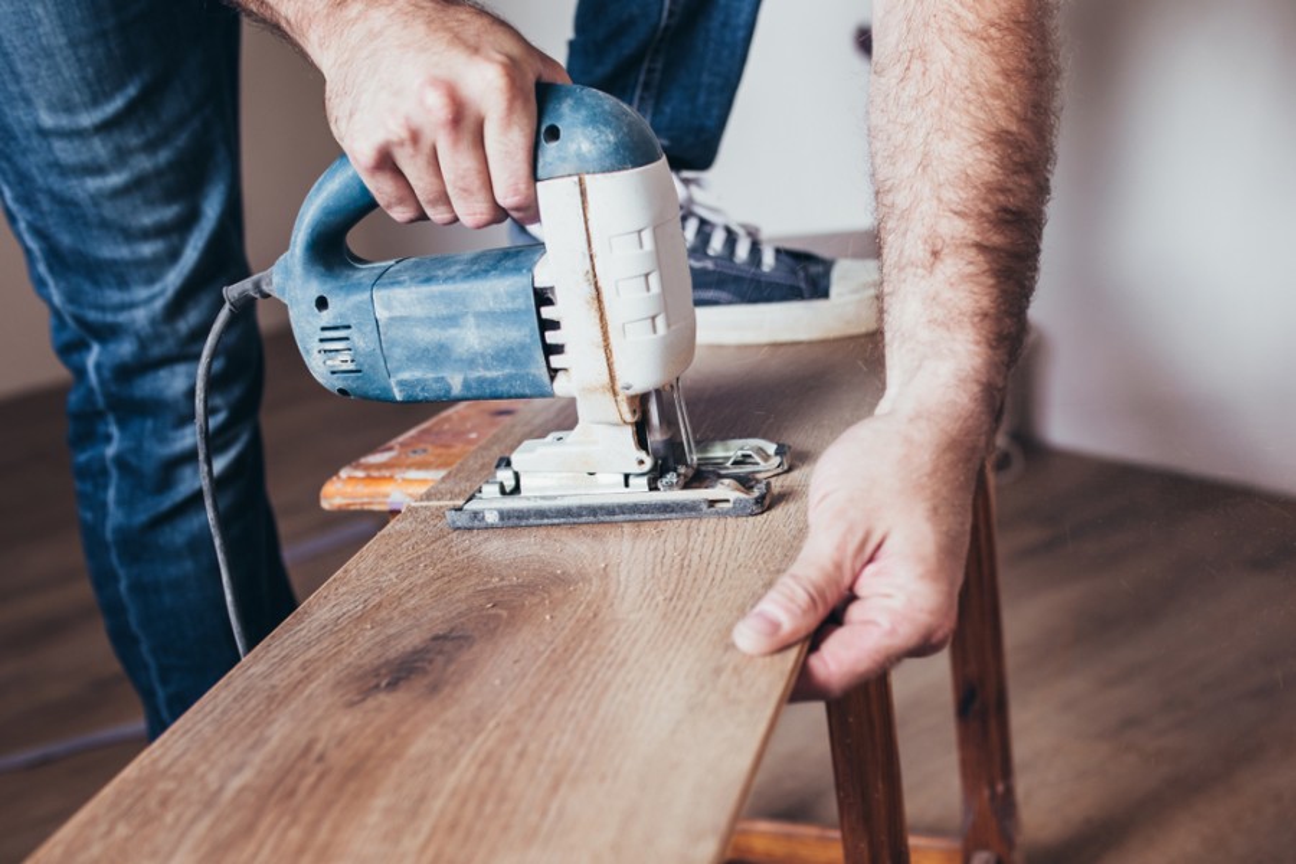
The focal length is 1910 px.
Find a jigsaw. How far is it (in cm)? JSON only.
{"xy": [540, 331], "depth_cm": 82.1}
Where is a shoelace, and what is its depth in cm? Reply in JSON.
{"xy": [717, 225], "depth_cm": 105.8}
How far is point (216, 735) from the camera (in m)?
0.71
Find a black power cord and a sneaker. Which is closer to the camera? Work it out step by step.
Black power cord: pixel (199, 421), depth ≈ 90.6 cm
Sneaker: pixel (762, 281), depth ≈ 105.3 cm
Depths: 90.6 < 105.3
Closer: black power cord
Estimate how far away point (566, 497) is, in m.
0.83
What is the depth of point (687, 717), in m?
0.68
